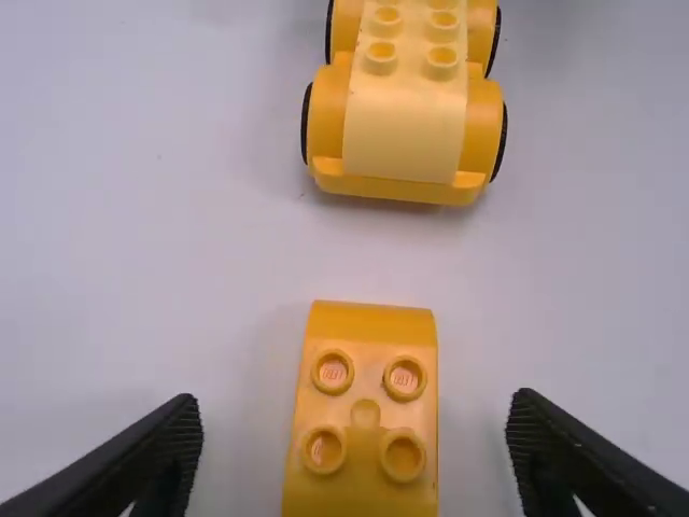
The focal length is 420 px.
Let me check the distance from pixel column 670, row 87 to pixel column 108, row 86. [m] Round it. 0.23m
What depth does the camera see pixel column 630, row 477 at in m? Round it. 0.06m
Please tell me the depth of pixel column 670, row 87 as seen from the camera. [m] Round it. 0.17m
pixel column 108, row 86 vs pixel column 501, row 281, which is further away pixel column 108, row 86
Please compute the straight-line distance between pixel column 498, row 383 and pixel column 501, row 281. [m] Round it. 0.03m
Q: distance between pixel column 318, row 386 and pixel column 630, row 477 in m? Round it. 0.06m
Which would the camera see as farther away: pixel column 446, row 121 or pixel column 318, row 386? pixel column 446, row 121
